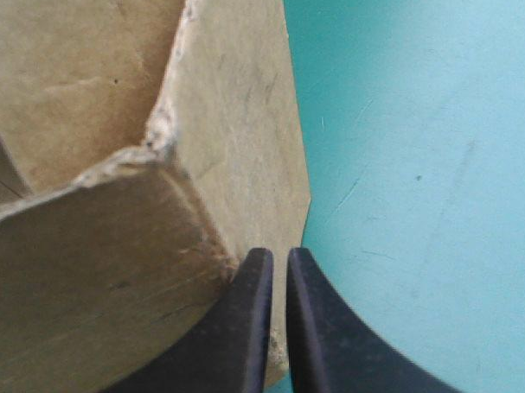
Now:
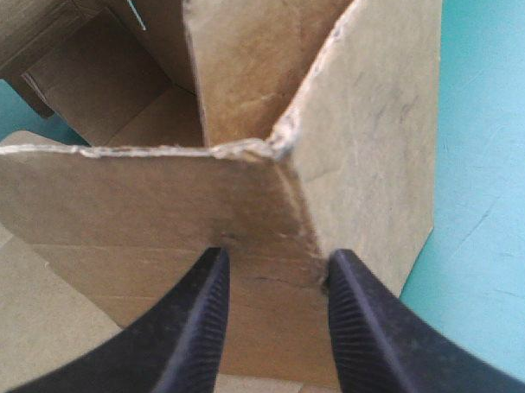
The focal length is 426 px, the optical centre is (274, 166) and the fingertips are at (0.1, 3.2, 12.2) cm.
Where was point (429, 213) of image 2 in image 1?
[306, 186]
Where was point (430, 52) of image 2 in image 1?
[278, 29]
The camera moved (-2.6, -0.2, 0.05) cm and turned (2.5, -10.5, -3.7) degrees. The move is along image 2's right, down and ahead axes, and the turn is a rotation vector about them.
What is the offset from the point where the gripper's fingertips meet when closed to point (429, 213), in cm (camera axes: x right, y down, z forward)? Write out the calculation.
In image 1: (306, 186)
Lens distortion: small
Corrected for the turn = (306, 186) rotated by (-2.5, 10.5, 3.7) degrees = (385, 210)
Parallax in x = 385 - 429 = -44 px
Pixels from centre = 385 - 274 = 111 px
Depth = (focal length * move right - pixels from centre * move ahead) / parallax = (426 * (-2.6) - 111 * 0.05) / (-44) = (-1107.6 - 5.55) / (-44) = -1113.15 / (-44) = 25.3 cm
Right of the camera = (x - centre x) * depth / focal length = (429 - 274) * 25.3 / 426 = 9.2 cm
Down from the camera = (y - centre y) * depth / focal length = (213 - 166) * 25.3 / 426 = 2.8 cm
From the fingertips = (right, down, depth) - fingertips = (9.2, 2.8, 25.3) - (0.1, 3.2, 12.2) = (9.1, -0.4, 13.1) cm
Is that point where the fingertips would close? no
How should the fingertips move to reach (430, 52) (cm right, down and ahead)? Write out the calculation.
In image 1: (278, 29)
Lens distortion: small
Corrected for the turn = (278, 29) rotated by (-2.5, 10.5, 3.7) degrees = (365, 50)
Parallax in x = 365 - 430 = -65 px
Pixels from centre = 365 - 274 = 91 px
Depth = (focal length * move right - pixels from centre * move ahead) / parallax = (426 * (-2.6) - 91 * 0.05) / (-65) = (-1107.6 - 4.55) / (-65) = -1112.15 / (-65) = 17.1 cm
Right of the camera = (x - centre x) * depth / focal length = (430 - 274) * 17.1 / 426 = 6.3 cm
Down from the camera = (y - centre y) * depth / focal length = (52 - 166) * 17.1 / 426 = -4.6 cm
From the fingertips = (right, down, depth) - fingertips = (6.3, -4.6, 17.1) - (0.1, 3.2, 12.2) = (6.2, -7.8, 4.9) cm
Is that point where the fingertips would close? no
